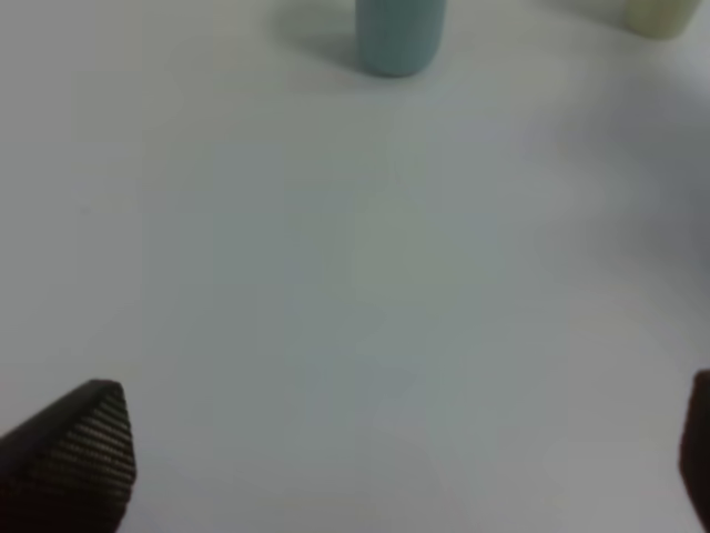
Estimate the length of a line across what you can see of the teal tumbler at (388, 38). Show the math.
Actual size ≈ 5.6 cm
Endpoints: (357, 38), (439, 38)
Size in the image = 439 − 357 = 82 px
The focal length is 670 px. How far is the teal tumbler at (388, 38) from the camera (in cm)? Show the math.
Distance from the camera = focal length × actual size ÷ size in the image = 670 × 5.6 ÷ 82 = 45.8 cm
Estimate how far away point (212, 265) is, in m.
0.381
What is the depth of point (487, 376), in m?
0.335
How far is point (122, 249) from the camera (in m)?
0.389
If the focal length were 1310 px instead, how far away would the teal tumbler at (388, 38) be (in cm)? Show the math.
Distance from the camera = focal length × actual size ÷ size in the image = 1310 × 5.6 ÷ 82 = 89.5 cm
